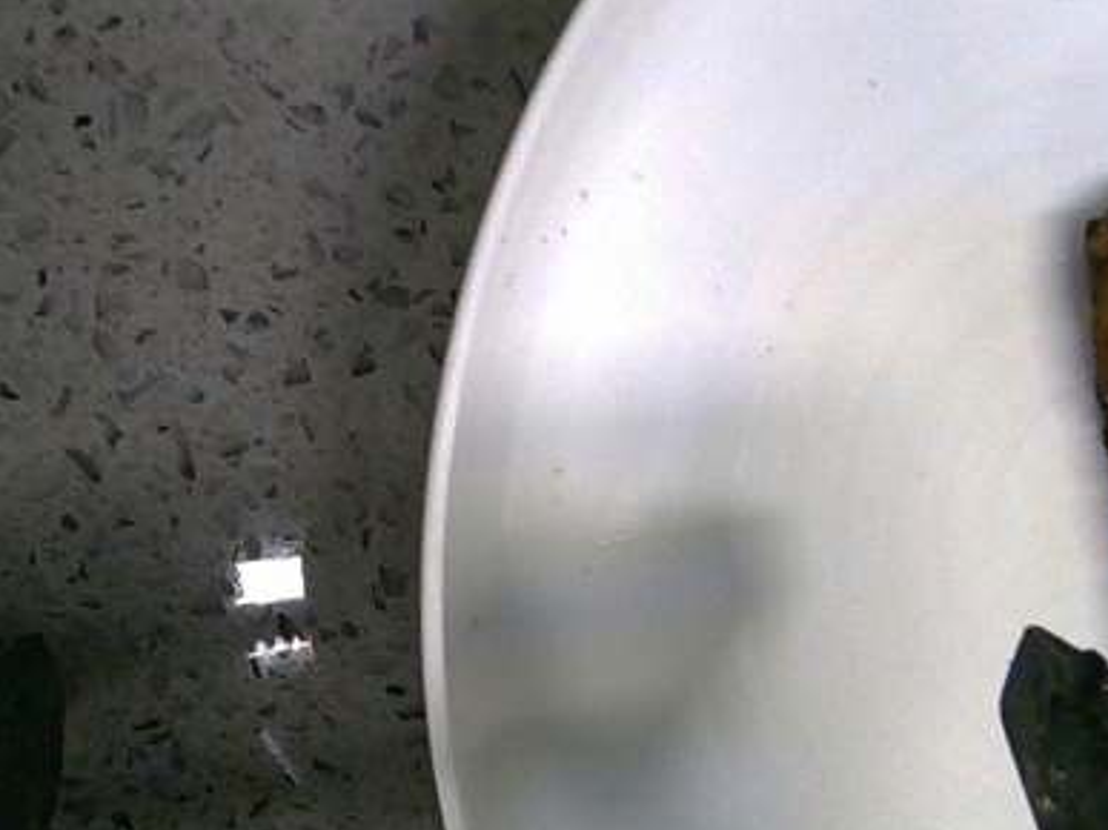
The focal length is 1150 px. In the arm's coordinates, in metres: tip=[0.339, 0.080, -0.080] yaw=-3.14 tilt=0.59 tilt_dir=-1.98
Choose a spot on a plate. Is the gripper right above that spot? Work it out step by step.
Plate: at (768, 476)
Spot straight below the gripper: (504, 663)
Error right in the picture ~ 0.030 m
Error up in the picture ~ 0.018 m
Picture right, in the arm's axes = (cos(yaw), sin(yaw)) = (cos(-3.14), sin(-3.14)) = (-1.000, -0.002)
Picture up, in the arm's axes = (-sin(yaw), cos(yaw)) = (0.002, -1.000)
Move = error right * picture right + error up * picture up = 0.030 * (-1.000, -0.002) + 0.018 * (0.002, -1.000) = (-0.030, -0.018) m
Goal = tip + move = (0.339, 0.080) + (-0.030, -0.018) = (0.309, 0.062) m
Length of the move = sqrt((-0.030)**2 + (-0.018)**2) = 0.035 m
Lined up (within 0.02 m)? 0.035 >= 0.02, so no
